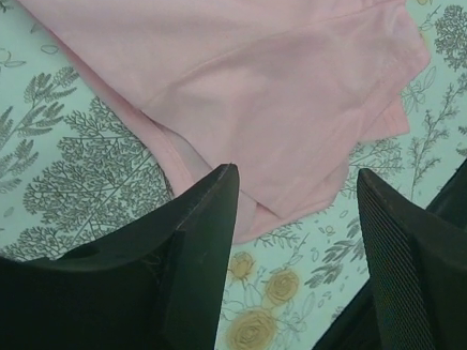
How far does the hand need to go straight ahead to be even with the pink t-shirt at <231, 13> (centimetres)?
Along the gripper's pointing direction, the pink t-shirt lies ahead of the fingertips by 11.8 cm.
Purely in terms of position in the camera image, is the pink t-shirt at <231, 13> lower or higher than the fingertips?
The pink t-shirt at <231, 13> is higher in the camera image.
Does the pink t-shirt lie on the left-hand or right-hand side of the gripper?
To grasp the pink t-shirt, the jaws have to slide left.
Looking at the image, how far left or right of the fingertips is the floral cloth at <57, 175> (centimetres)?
To be in line with the floral cloth at <57, 175>, the fingertips should slide 14.4 cm left.
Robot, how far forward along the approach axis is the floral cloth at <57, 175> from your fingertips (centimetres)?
Counting only the direction the gripper points, the floral cloth at <57, 175> is ahead of the jaw tips by 5.4 cm.
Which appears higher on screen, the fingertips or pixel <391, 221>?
The fingertips are higher in the shot.
